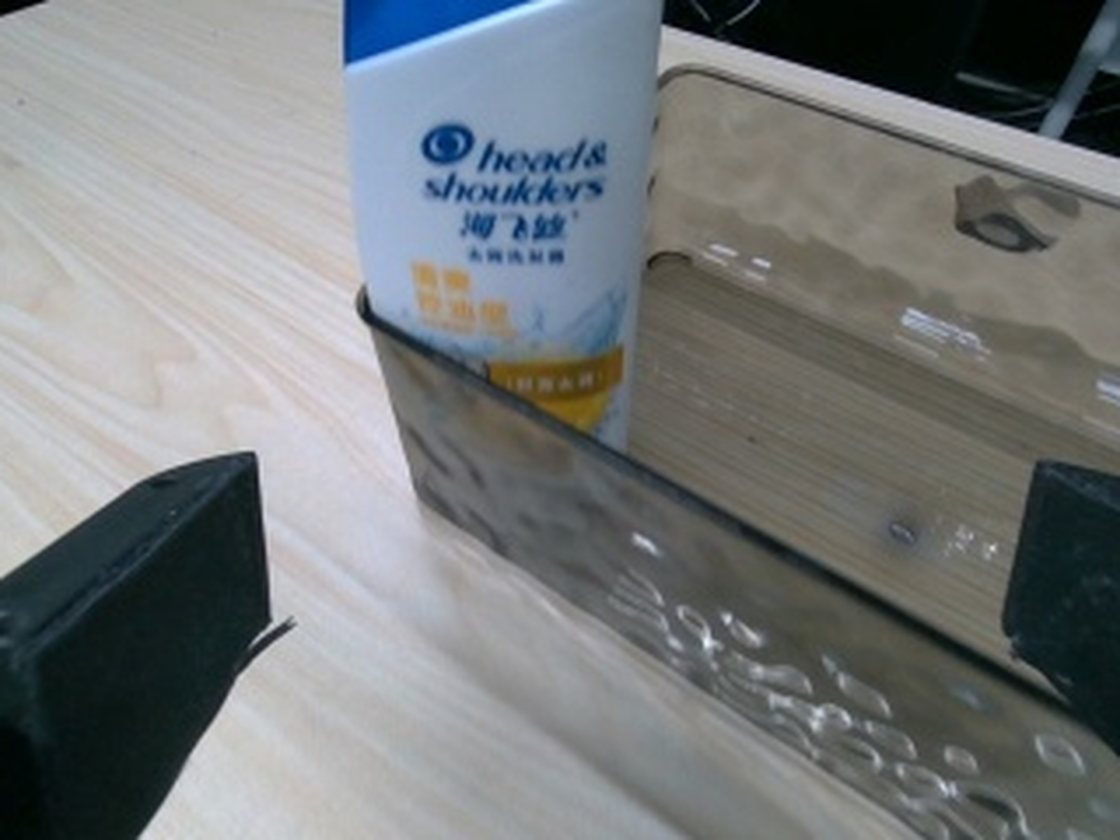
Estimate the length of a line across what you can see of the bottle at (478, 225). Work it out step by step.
Actual size ≈ 5.8 cm
Edges: (355, 225), (645, 225)
Size in the image = 645 - 355 = 290 px
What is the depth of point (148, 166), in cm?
35.0
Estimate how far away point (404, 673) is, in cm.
19.8
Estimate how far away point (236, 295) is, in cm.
29.3
